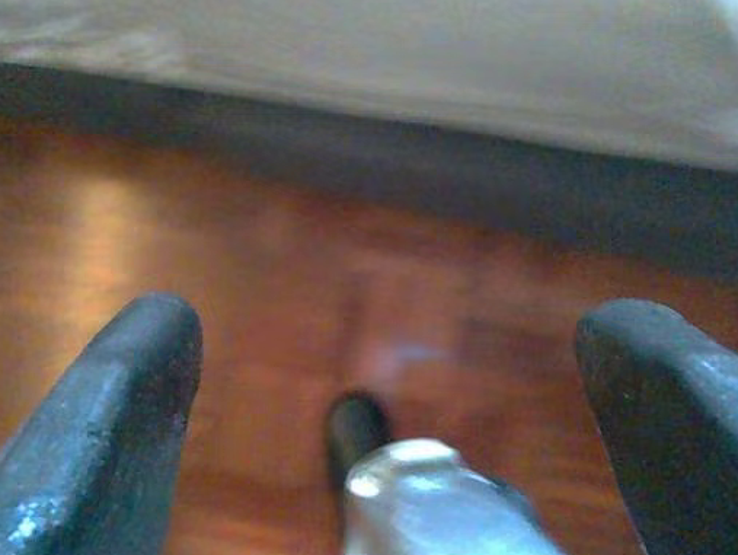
Point (41, 18) lies at roughly 35cm from the camera.
Relative to the camera, point (724, 513) sits at a depth of 7cm.
From the lens, point (178, 50) is about 37cm away.
